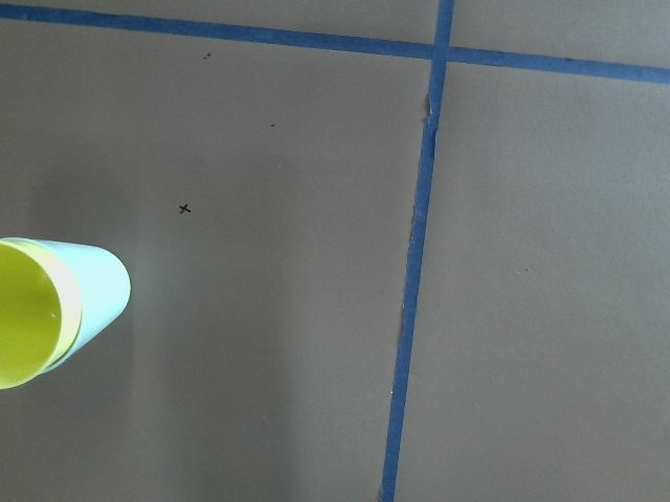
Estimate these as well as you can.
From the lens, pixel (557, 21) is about 33.0 cm away.
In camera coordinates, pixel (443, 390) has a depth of 34.9 cm.
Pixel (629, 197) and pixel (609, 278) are 5.9 cm apart.
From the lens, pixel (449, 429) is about 35.1 cm away.
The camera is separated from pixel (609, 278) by 34.3 cm.
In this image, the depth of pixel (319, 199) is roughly 33.9 cm.
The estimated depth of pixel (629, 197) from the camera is 33.9 cm.
